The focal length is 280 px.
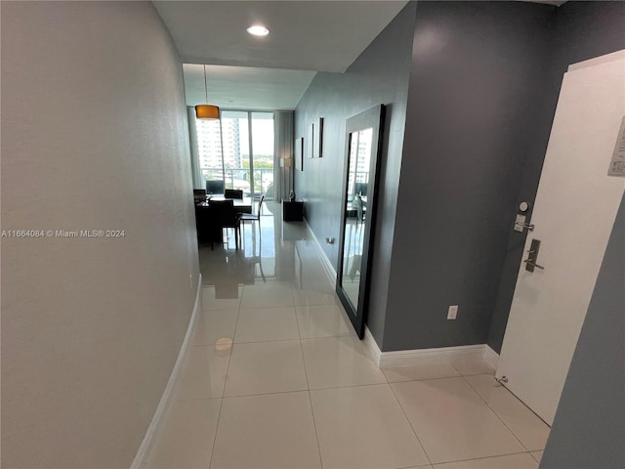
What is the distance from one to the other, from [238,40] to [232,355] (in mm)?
2543

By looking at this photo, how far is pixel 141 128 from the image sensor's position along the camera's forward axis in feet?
4.94

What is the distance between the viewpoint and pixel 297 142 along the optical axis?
753 cm

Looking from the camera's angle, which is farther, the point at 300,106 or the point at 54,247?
the point at 300,106

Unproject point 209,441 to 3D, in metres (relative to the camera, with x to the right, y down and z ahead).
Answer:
(-0.58, 1.16, 1.59)

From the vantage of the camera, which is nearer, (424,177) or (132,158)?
(132,158)

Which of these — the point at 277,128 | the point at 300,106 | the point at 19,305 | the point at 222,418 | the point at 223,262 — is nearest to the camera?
the point at 19,305

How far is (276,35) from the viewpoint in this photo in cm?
217

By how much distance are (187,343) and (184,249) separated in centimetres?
80

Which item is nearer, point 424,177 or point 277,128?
point 424,177

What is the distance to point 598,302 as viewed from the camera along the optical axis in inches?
26.6

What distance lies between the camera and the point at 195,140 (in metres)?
8.58

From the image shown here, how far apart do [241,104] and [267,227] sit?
363 cm

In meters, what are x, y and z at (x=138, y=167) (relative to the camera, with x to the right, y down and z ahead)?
(-0.90, -0.34, 1.46)

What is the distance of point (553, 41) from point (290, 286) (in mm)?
3085

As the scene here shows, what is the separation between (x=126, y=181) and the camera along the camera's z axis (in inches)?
52.1

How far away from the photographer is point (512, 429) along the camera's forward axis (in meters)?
1.72

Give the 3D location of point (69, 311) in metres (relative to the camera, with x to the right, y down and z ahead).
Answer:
(-0.80, 0.25, 0.93)

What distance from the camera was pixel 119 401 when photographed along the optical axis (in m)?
1.24

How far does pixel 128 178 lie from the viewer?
1346 mm

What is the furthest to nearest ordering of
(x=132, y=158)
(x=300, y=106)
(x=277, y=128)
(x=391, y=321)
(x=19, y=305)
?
1. (x=277, y=128)
2. (x=300, y=106)
3. (x=391, y=321)
4. (x=132, y=158)
5. (x=19, y=305)

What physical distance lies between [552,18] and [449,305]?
1932 millimetres

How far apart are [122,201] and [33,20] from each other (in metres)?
0.68
